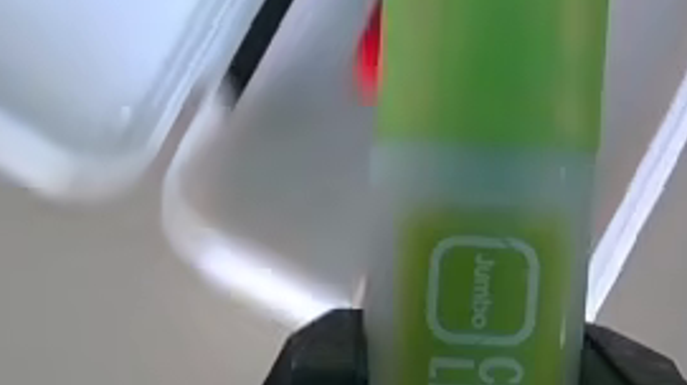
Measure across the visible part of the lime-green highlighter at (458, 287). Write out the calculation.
Real span ≈ 2.3 cm
Edges: (370, 281), (582, 296)
Span in pixels = √((582 - 370)² + (296 - 281)²) = 213 px
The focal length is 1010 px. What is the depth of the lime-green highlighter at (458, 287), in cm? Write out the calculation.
Depth = focal length · real span / span in pixels = 1010 · 2.3 / 213 = 10.9 cm
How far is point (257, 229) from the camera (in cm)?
20.2
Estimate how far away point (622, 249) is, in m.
0.184
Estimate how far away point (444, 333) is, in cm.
10.8
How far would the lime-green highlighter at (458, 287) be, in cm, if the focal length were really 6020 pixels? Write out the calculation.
Depth = focal length · real span / span in pixels = 6020 · 2.3 / 213 = 65.0 cm
